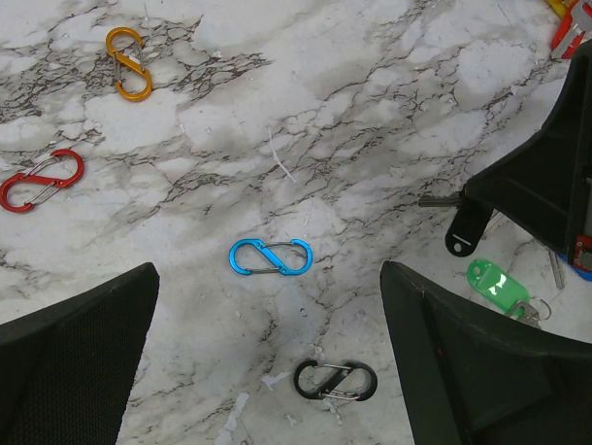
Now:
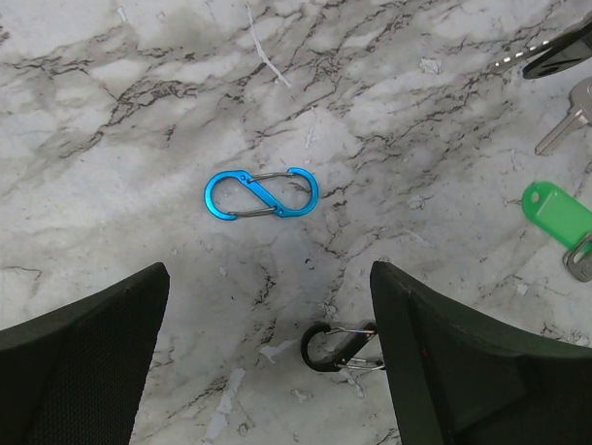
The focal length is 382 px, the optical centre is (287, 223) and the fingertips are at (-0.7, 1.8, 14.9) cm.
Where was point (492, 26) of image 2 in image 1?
[441, 147]
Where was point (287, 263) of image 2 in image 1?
[287, 310]
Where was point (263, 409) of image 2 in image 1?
[261, 429]
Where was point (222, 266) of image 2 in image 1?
[237, 310]
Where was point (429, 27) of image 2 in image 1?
[395, 146]
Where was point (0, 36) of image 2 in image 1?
[99, 139]
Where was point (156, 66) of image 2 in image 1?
[202, 163]
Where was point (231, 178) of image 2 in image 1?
[249, 244]
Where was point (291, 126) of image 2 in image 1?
[295, 209]
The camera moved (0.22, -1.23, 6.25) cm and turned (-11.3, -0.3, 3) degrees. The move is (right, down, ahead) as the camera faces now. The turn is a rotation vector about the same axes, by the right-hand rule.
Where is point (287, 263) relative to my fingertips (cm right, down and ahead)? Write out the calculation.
In image 1: (287, 310)
Lens distortion: small
Corrected for the turn = (287, 310) rotated by (11.3, 0.3, -3) degrees = (291, 233)
Parallax in y = 233 - 263 = -30 px
Pixels from centre = 233 - 223 = 10 px
Depth = (focal length × move down - pixels from centre × move ahead) / parallax = (382 × (-1.23) - 10 × 6.25) / (-30) = (-469.86 - 62.5) / (-30) = -532.36 / (-30) = 17.7 cm
Right of the camera = (x - centre x) × depth / focal length = (287 - 287) × 17.7 / 382 = 0.0 cm
Down from the camera = (y - centre y) × depth / focal length = (263 - 223) × 17.7 / 382 = 1.9 cm
From the fingertips = (right, down, depth) - fingertips = (0.0, 1.9, 17.7) - (-0.7, 1.8, 14.9) = (0.7, 0.1, 2.8) cm
Would closing now pinch that exact spot? no
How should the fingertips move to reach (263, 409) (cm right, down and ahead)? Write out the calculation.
In image 1: (261, 429)
Lens distortion: small
Corrected for the turn = (261, 429) rotated by (11.3, 0.3, -3) degrees = (273, 341)
Parallax in y = 341 - 409 = -68 px
Pixels from centre = 341 - 223 = 118 px
Depth = (focal length × move down - pixels from centre × move ahead) / parallax = (382 × (-1.23) - 118 × 6.25) / (-68) = (-469.86 - 737.5) / (-68) = -1207.36 / (-68) = 17.8 cm
Right of the camera = (x - centre x) × depth / focal length = (263 - 287) × 17.8 / 382 = -1.1 cm
Down from the camera = (y - centre y) × depth / focal length = (409 - 223) × 17.8 / 382 = 8.7 cm
From the fingertips = (right, down, depth) - fingertips = (-1.1, 8.7, 17.8) - (-0.7, 1.8, 14.9) = (-0.4, 6.9, 2.9) cm
Would closing now pinch that exact spot? no
